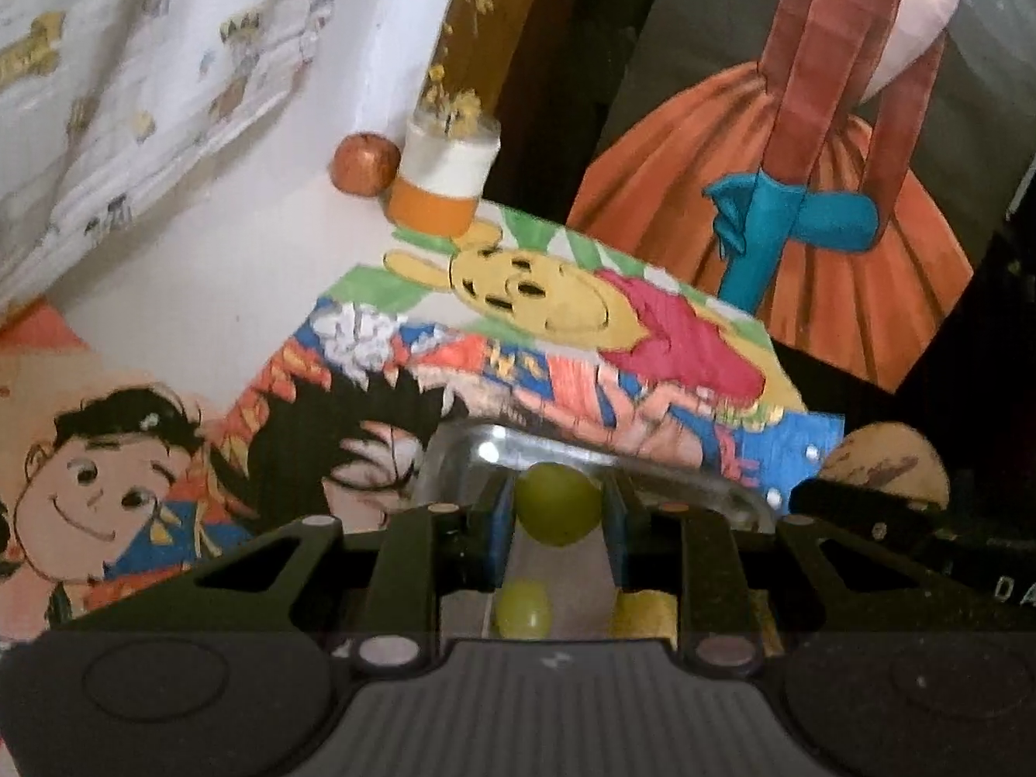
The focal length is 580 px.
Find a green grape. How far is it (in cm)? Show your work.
Location: (558, 505)
Edges: (558, 464), (558, 546)
Apparent size = 546 - 464 = 82 px
Actual size ≈ 2.2 cm
Depth = focal length · actual size / apparent size = 580 · 2.2 / 82 = 15.6 cm
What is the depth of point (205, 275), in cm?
33.4
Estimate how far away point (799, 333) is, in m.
0.805
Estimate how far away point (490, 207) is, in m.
0.572
